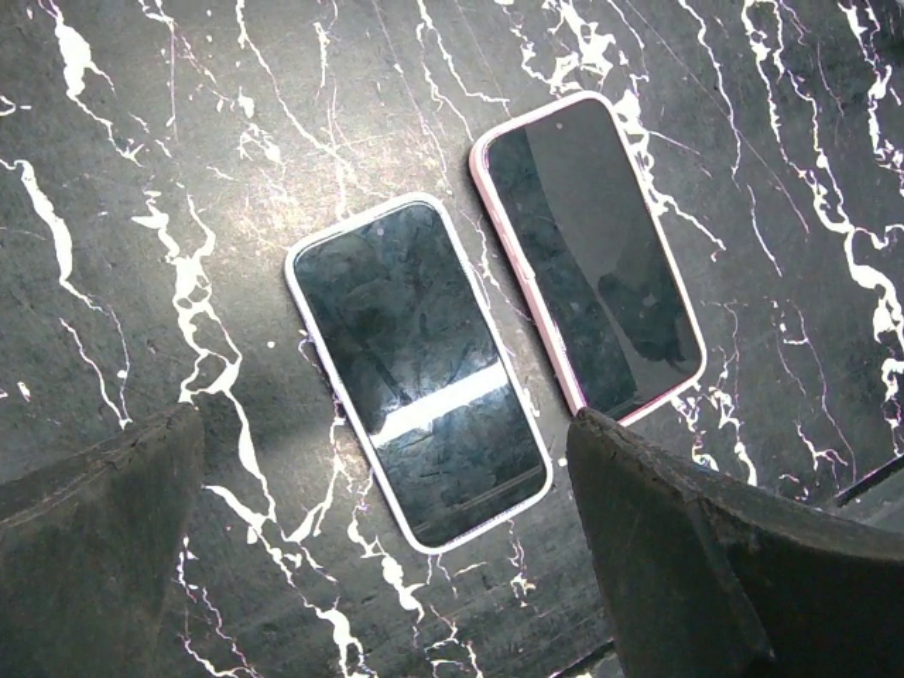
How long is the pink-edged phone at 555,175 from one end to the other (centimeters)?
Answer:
My estimate is 15.1 centimeters.
